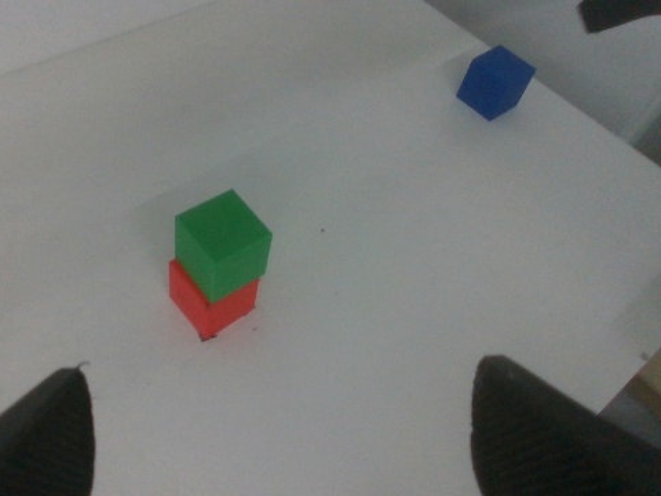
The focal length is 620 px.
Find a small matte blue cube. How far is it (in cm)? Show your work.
Position in the image: (499, 76)
Edge pixels: (470, 66), (518, 98)
Size in the image = √((518 - 470)² + (98 - 66)²) = 58 px
Real size ≈ 6.6 cm
Depth = focal length · real size / size in the image = 620 · 6.6 / 58 = 70.6 cm
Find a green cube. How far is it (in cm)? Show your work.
Position in the image: (223, 236)
Edge pixels: (200, 204), (246, 284)
Size in the image = √((246 - 200)² + (284 - 204)²) = 92 px
Real size ≈ 6.8 cm
Depth = focal length · real size / size in the image = 620 · 6.8 / 92 = 45.8 cm
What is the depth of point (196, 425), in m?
0.46
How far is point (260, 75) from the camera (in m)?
0.70
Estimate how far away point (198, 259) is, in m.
0.43
